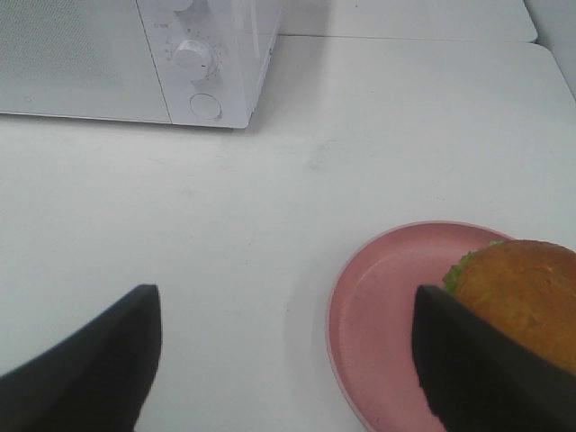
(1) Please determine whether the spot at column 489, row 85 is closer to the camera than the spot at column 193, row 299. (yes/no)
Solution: no
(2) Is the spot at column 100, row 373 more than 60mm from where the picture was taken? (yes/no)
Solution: yes
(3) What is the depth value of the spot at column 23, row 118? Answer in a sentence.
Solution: From where the picture was taken, the spot at column 23, row 118 is about 575mm away.
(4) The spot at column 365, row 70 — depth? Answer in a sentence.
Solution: The range from the camera to the spot at column 365, row 70 is 625mm.
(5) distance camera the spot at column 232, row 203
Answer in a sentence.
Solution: From the viewpoint of this photo, the spot at column 232, row 203 is 471mm away.
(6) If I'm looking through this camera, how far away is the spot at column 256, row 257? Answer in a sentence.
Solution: In camera coordinates, the spot at column 256, row 257 has a depth of 426mm.
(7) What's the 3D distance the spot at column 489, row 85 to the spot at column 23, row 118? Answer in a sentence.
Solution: A string stretched from the spot at column 489, row 85 to the spot at column 23, row 118 would measure 600mm.
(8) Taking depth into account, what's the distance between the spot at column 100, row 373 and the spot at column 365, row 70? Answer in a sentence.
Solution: A string stretched from the spot at column 100, row 373 to the spot at column 365, row 70 would measure 600mm.
